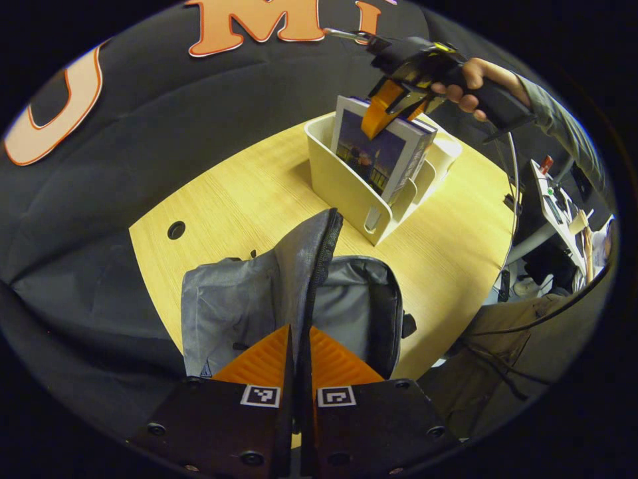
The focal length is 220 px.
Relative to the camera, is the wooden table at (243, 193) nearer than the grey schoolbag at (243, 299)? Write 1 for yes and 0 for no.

0

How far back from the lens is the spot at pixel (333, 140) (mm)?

341 mm

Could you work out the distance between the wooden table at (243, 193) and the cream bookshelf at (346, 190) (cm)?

26.7 cm

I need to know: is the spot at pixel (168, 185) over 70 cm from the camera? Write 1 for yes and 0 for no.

0

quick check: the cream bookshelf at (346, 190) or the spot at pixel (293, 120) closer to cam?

the cream bookshelf at (346, 190)

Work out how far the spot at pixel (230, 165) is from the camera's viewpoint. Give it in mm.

547 mm

